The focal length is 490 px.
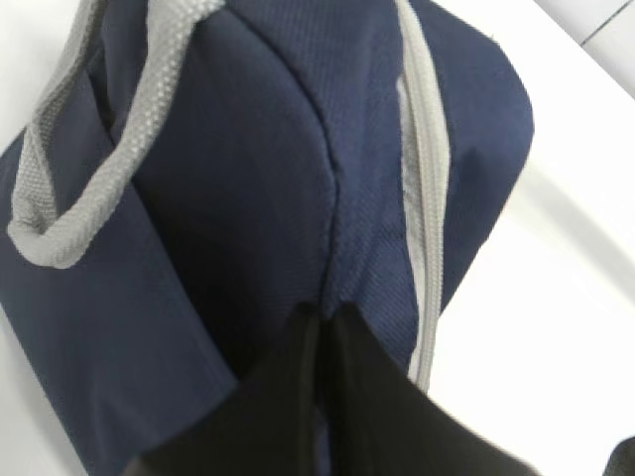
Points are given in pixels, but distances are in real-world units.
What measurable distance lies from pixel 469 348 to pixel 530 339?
0.198 feet

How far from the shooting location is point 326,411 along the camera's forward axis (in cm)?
10.8

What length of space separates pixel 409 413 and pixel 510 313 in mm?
357

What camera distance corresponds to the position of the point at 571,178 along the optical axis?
508 mm

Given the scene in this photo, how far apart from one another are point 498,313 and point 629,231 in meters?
0.216

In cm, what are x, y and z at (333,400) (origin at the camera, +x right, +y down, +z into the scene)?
(0.3, 3.6, 9.8)

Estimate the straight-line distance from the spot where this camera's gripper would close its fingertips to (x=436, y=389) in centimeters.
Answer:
24.9

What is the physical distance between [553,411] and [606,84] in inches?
17.77

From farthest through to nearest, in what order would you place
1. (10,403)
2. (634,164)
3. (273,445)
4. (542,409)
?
(634,164), (542,409), (10,403), (273,445)

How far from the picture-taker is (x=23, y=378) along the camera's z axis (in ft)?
0.851

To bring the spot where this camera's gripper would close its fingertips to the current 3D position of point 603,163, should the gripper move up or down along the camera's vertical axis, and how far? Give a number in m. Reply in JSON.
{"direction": "up", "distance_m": 0.096}

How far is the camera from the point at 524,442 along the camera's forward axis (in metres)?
0.346

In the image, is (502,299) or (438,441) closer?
(438,441)

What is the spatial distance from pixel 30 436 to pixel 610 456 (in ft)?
1.276

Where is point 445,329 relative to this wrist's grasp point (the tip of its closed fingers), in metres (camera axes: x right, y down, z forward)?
(0.094, 0.049, 0.245)

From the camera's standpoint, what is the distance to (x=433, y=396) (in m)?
0.337

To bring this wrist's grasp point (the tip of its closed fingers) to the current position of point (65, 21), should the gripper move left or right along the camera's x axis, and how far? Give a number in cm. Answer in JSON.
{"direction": "left", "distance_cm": 19.4}

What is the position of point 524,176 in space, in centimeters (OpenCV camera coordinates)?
(20.3, -4.5, 48.3)

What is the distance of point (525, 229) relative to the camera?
448 mm

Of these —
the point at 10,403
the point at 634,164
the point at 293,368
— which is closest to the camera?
the point at 293,368

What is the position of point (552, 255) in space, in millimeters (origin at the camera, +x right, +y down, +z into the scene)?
(212, 31, 445)

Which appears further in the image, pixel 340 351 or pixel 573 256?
pixel 573 256

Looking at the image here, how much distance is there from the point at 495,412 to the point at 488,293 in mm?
92

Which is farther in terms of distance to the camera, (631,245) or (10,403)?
(631,245)

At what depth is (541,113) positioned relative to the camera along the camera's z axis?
21.37 inches

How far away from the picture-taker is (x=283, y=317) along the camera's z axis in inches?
4.89

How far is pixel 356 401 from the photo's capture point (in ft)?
0.248
